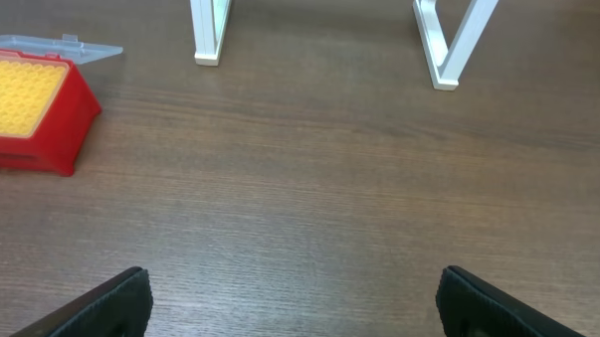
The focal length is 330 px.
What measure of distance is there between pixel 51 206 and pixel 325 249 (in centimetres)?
24.0

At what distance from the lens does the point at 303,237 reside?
0.945 feet

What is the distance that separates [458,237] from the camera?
305 mm

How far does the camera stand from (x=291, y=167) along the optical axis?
12.67 inches

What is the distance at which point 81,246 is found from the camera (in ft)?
0.86

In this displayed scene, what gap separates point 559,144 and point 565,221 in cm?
9.9

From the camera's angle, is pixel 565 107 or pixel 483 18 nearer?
pixel 483 18

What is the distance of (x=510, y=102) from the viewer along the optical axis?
40.1 centimetres

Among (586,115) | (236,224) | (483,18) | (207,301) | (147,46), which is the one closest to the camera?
(207,301)

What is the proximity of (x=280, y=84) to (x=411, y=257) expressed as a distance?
22.9 cm

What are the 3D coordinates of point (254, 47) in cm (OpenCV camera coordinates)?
(-5.6, -14.9, 39.9)

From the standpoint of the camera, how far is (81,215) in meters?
0.27

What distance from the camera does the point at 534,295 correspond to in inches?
11.23

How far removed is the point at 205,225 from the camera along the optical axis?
28.3 cm

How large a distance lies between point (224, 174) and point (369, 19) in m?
0.30

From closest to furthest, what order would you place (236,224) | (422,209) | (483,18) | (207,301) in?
(207,301) → (236,224) → (422,209) → (483,18)

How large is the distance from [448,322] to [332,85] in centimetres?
32.2

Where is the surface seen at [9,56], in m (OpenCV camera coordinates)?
(-0.250, -0.097, 0.275)

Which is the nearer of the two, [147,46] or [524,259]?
[524,259]

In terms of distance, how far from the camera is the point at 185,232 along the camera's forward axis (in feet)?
0.91

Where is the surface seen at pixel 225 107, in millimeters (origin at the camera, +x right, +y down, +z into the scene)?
(-80, -65, 349)

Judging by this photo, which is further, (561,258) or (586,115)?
(586,115)

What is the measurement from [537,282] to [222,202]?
29.1 cm
